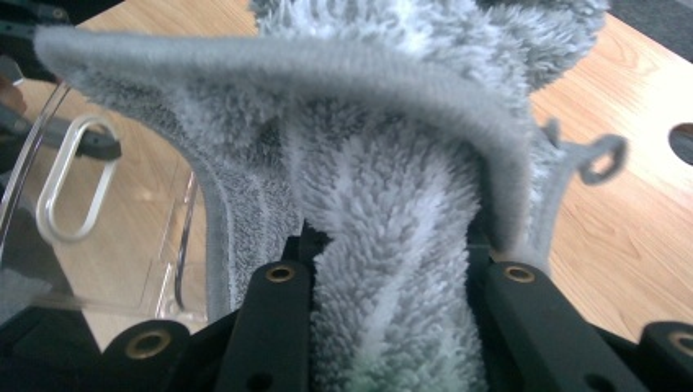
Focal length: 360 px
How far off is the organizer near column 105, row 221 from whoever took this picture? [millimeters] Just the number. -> 321
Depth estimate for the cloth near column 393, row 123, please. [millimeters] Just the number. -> 70
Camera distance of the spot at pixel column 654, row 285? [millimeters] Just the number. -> 282
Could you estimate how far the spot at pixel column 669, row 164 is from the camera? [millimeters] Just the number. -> 323
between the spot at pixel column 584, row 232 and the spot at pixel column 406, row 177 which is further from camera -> spot at pixel column 584, row 232
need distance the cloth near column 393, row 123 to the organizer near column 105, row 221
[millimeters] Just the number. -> 341
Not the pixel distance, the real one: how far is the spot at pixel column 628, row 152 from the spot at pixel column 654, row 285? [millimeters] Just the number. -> 122
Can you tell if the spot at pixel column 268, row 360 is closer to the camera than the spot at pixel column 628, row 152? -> yes
